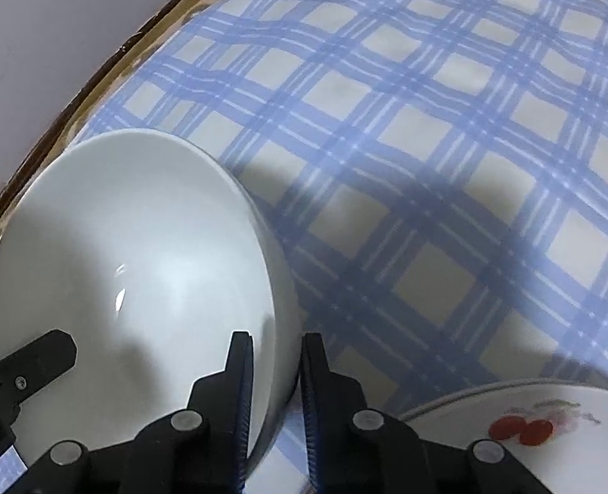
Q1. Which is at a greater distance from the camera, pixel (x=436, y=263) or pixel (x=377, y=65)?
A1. Pixel (x=377, y=65) sits farther back.

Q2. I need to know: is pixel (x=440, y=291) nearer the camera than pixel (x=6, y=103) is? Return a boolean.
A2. True

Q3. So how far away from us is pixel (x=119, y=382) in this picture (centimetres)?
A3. The camera is 15.8 cm from pixel (x=119, y=382).

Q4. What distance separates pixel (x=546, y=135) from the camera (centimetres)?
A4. The camera is 17.5 cm from pixel (x=546, y=135).

